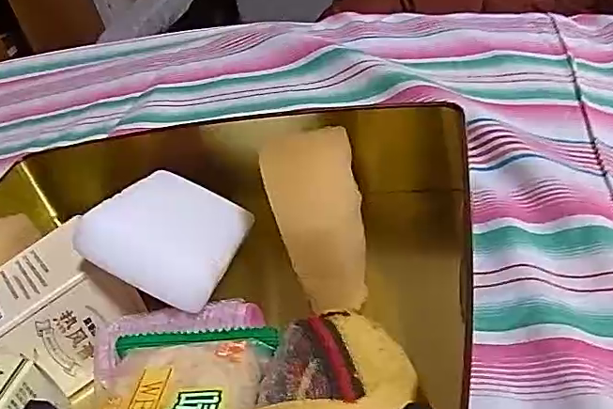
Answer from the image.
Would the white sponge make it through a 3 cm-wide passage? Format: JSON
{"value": false}

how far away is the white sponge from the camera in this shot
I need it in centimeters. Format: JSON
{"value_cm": 22.5}

